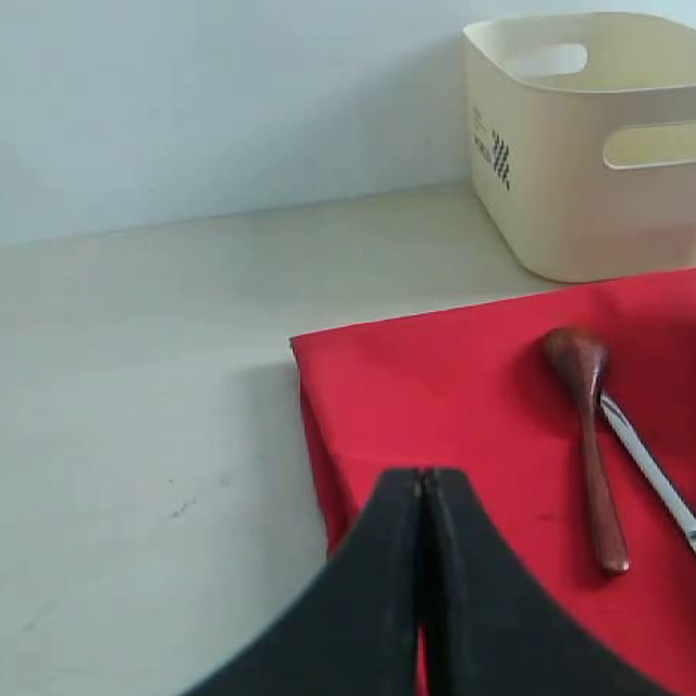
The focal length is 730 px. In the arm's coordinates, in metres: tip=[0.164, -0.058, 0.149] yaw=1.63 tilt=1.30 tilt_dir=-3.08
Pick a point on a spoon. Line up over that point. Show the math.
Spoon: pixel (577, 354)
Going straight down, the gripper lands: below the picture
Gap right in the picture ≈ 0.084 m
Gap up in the picture ≈ 0.254 m
Picture right, in the arm's axes = (cos(yaw), sin(yaw)) = (cos(1.63), sin(1.63)) = (-0.059, 0.998)
Picture up, in the arm's axes = (-sin(yaw), cos(yaw)) = (-0.998, -0.059)
Move = gap right * picture right + gap up * picture up = 0.084 * (-0.059, 0.998) + 0.254 * (-0.998, -0.059) = (-0.258, 0.069) m
Target = tip + move = (0.164, -0.058) + (-0.258, 0.069) = (-0.094, 0.011) m
Distance to move = sqrt((-0.258)^2 + 0.069^2) = 0.267 m
Lined up before moving (within 0.02 m)? 0.267 >= 0.02, so no
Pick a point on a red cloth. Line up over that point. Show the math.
Red cloth: pixel (454, 387)
Going straight down, the gripper lands: below the picture
Gap right in the picture ≈ 0.012 m
Gap up in the picture ≈ 0.241 m
Picture right, in the arm's axes = (cos(yaw), sin(yaw)) = (cos(1.63), sin(1.63)) = (-0.059, 0.998)
Picture up, in the arm's axes = (-sin(yaw), cos(yaw)) = (-0.998, -0.059)
Move = gap right * picture right + gap up * picture up = 0.012 * (-0.059, 0.998) + 0.241 * (-0.998, -0.059) = (-0.241, -0.002) m
Target = tip + move = (0.164, -0.058) + (-0.241, -0.002) = (-0.077, -0.060) m
Distance to move = sqrt((-0.241)^2 + (-0.002)^2) = 0.241 m
Lined up before moving (within 0.02 m)? 0.241 >= 0.02, so no
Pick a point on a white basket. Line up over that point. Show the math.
White basket: pixel (607, 160)
Going straight down, the gripper lands: below the picture
Gap right in the picture ≈ 0.116 m
Gap up in the picture ≈ 0.366 m
Picture right, in the arm's axes = (cos(yaw), sin(yaw)) = (cos(1.63), sin(1.63)) = (-0.059, 0.998)
Picture up, in the arm's axes = (-sin(yaw), cos(yaw)) = (-0.998, -0.059)
Move = gap right * picture right + gap up * picture up = 0.116 * (-0.059, 0.998) + 0.366 * (-0.998, -0.059) = (-0.372, 0.094) m
Target = tip + move = (0.164, -0.058) + (-0.372, 0.094) = (-0.208, 0.036) m
Distance to move = sqrt((-0.372)^2 + 0.094^2) = 0.384 m
Lined up before moving (within 0.02 m)? 0.384 >= 0.02, so no
